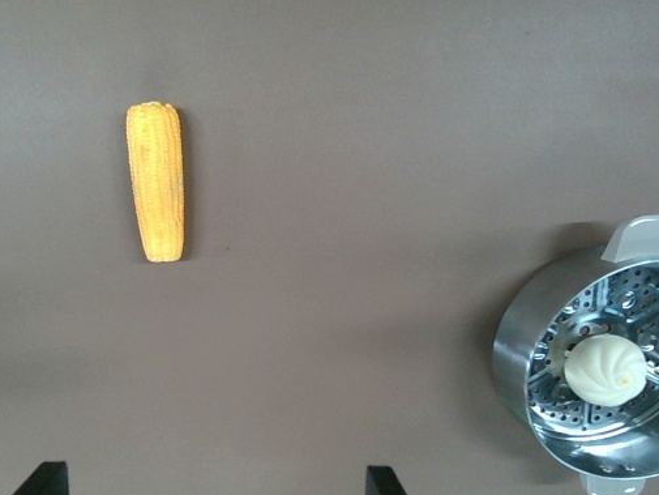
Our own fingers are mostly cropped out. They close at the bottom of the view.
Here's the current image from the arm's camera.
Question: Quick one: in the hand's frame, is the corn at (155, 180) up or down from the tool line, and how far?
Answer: The gripper's vertical error to the corn at (155, 180), expressed in its own frame, is 0.129 m up.

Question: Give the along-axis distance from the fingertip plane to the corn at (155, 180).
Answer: Looks like 0.340 m.

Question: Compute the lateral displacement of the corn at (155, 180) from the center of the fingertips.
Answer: For the corn at (155, 180): 0.081 m to the left.

